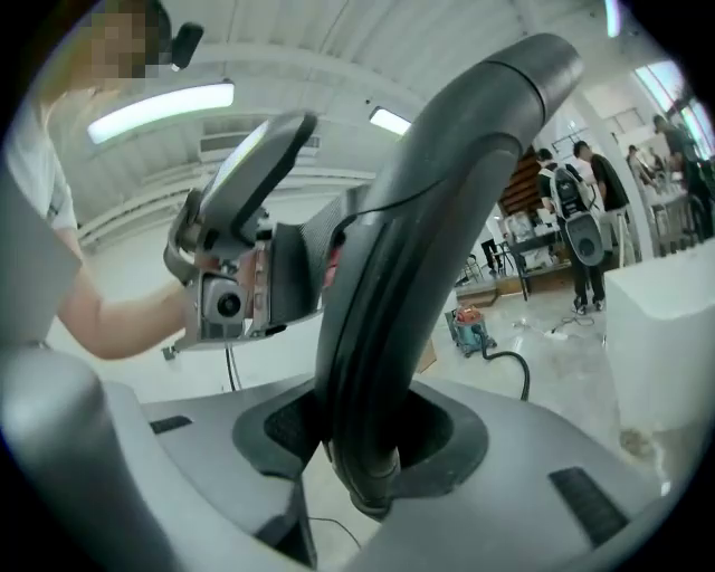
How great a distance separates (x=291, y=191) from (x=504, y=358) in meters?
3.159

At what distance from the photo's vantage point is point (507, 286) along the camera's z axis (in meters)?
2.457

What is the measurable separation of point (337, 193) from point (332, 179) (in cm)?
30.6

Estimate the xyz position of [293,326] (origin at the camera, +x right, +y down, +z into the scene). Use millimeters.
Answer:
(-780, 455, 1875)

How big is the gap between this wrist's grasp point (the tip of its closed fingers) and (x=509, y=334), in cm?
213.1

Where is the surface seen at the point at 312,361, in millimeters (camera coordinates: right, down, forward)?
(-573, 884, 1898)

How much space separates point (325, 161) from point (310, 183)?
0.501 m

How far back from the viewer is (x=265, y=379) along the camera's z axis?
1.601 meters

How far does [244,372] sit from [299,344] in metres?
0.705

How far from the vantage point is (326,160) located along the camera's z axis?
2.095m

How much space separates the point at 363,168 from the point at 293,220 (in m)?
1.538

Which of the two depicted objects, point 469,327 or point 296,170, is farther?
point 296,170

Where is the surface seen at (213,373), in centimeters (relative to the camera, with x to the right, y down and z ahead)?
(-152.2, 89.5, 132.0)

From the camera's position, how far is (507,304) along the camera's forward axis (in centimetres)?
214.7

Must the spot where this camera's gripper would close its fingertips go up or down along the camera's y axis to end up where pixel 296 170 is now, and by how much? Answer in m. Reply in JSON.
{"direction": "up", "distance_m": 1.470}

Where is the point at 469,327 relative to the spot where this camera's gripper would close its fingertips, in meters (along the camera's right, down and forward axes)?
(1.074, 0.336, 1.346)

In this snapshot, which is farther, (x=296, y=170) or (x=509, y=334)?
(x=296, y=170)

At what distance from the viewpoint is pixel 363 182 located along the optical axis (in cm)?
241.3

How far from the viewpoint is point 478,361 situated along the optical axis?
4.276 feet

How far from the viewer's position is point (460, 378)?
47.67 inches

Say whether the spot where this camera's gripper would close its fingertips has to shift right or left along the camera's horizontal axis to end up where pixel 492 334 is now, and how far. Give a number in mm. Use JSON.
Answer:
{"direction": "right", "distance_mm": 1520}

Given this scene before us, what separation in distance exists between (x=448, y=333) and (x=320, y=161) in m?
3.062

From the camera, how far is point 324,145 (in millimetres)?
1808

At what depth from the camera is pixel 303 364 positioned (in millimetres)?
1839
